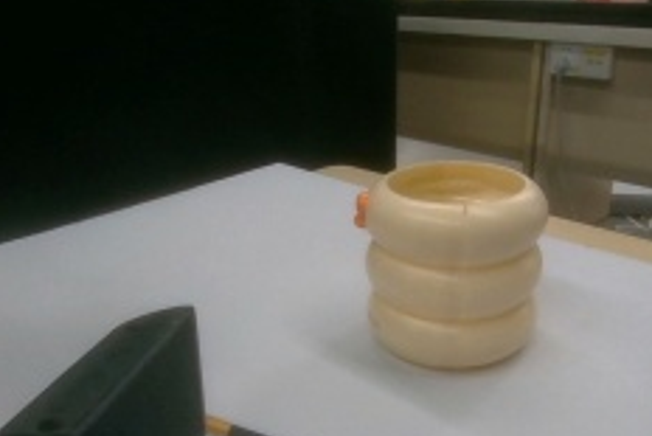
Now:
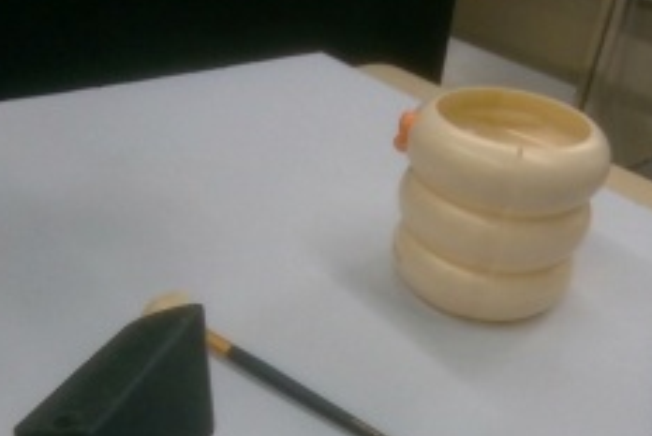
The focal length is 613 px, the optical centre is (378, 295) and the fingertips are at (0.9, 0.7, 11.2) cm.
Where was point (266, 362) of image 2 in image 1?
[263, 434]
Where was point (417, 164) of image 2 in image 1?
[377, 236]
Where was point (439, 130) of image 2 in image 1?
[392, 202]
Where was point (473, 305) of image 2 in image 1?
[449, 355]
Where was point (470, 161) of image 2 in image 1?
[423, 224]
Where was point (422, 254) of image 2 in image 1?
[396, 316]
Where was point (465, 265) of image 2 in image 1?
[435, 319]
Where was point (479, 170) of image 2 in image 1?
[432, 230]
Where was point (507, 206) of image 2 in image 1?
[463, 258]
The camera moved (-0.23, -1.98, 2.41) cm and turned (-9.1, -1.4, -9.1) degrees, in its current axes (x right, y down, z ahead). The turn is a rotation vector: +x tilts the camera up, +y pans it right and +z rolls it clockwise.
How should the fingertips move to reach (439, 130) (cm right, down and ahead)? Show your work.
In image 1: (392, 202)
Lens distortion: small
Without the rotation = (392, 202) rotated by (9.1, 1.4, 9.1) degrees = (431, 104)
Disparity in y = 104 - 130 = -26 px
Pixels from centre = 104 - 295 = -191 px
Depth = (focal length * move down - pixels from centre * move ahead) / disparity = (613 * (-1.98) - (-191) * 2.41) / (-26) = (-1213.74 - (-460.31)) / (-26) = -753.43 / (-26) = 29.0 cm
Right of the camera = (x - centre x) * depth / focal length = (439 - 378) * 29.0 / 613 = 2.9 cm
Down from the camera = (y - centre y) * depth / focal length = (130 - 295) * 29.0 / 613 = -7.8 cm
From the fingertips = (right, down, depth) - fingertips = (2.9, -7.8, 29.0) - (0.9, 0.7, 11.2) = (2.0, -8.5, 17.8) cm
Between the fingers? no
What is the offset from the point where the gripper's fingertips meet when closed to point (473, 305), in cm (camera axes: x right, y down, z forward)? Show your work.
In image 1: (449, 355)
Lens distortion: small
Without the rotation = (449, 355) rotated by (9.1, 1.4, 9.1) degrees = (461, 269)
Disparity in y = 269 - 305 = -36 px
Pixels from centre = 269 - 295 = -26 px
Depth = (focal length * move down - pixels from centre * move ahead) / disparity = (613 * (-1.98) - (-26) * 2.41) / (-36) = (-1213.74 - (-62.66)) / (-36) = -1151.08 / (-36) = 32.0 cm
Right of the camera = (x - centre x) * depth / focal length = (473 - 378) * 32.0 / 613 = 5.0 cm
Down from the camera = (y - centre y) * depth / focal length = (305 - 295) * 32.0 / 613 = 0.5 cm
From the fingertips = (right, down, depth) - fingertips = (5.0, 0.5, 32.0) - (0.9, 0.7, 11.2) = (4.1, -0.2, 20.8) cm
Between the fingers? no
